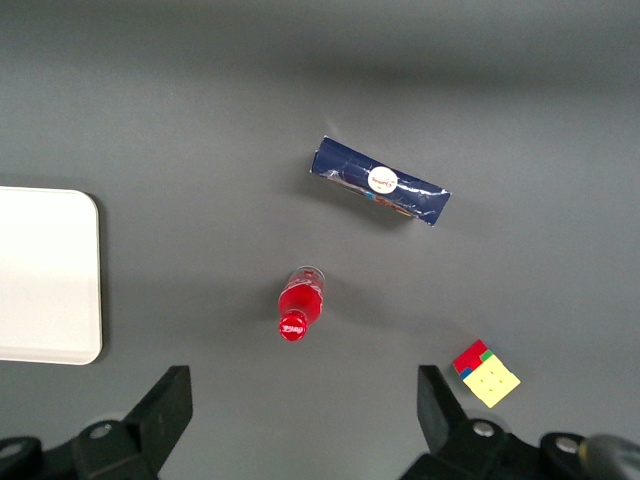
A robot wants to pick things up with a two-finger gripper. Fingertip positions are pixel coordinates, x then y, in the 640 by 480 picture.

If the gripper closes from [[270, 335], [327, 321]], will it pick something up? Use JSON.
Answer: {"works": true}

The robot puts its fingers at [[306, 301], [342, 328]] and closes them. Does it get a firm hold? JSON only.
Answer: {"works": false, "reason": "slips"}

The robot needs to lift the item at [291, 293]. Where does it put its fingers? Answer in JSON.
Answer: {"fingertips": [[273, 304], [319, 319]]}

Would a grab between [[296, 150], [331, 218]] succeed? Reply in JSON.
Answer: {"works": false, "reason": "slips"}

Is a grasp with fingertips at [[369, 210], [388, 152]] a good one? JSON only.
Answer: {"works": true}

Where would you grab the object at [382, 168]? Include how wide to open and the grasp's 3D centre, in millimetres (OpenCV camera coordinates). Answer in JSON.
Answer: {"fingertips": [[368, 202], [388, 159]], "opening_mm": 55, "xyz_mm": [63, -69, 451]}

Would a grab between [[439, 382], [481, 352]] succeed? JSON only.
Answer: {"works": false, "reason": "finger_hits_object"}

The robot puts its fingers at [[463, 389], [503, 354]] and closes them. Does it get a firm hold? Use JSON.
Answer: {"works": true}

